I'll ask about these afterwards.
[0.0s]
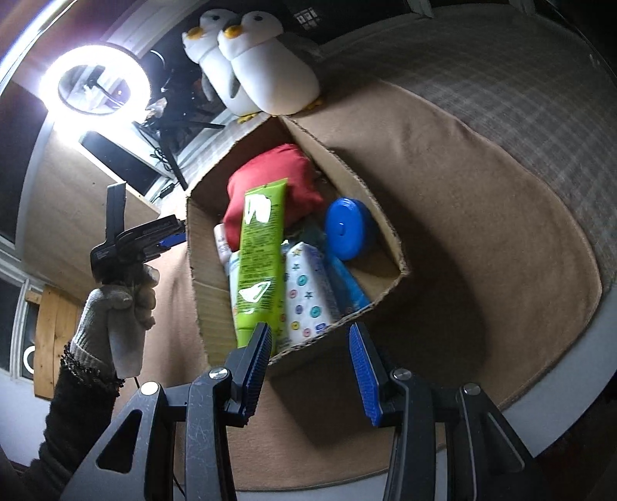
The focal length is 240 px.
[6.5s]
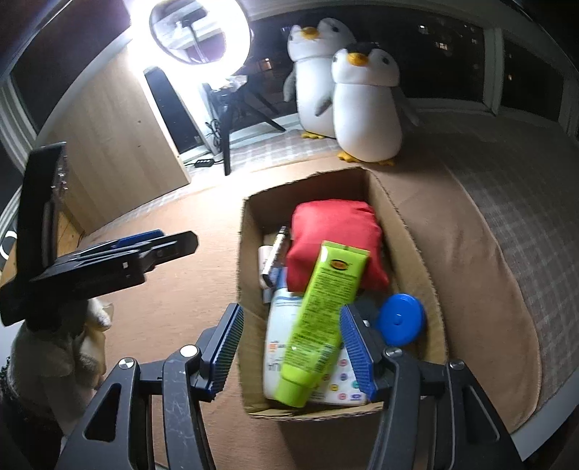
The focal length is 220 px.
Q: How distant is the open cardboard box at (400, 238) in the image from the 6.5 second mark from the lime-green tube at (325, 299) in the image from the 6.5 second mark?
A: Estimated: 4.1 inches.
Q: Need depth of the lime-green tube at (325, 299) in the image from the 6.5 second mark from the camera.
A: Somewhere near 7.6 inches.
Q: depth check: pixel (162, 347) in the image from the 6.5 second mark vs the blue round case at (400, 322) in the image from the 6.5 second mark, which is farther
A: That's pixel (162, 347) in the image from the 6.5 second mark.
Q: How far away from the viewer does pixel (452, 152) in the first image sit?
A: 7.7 inches.
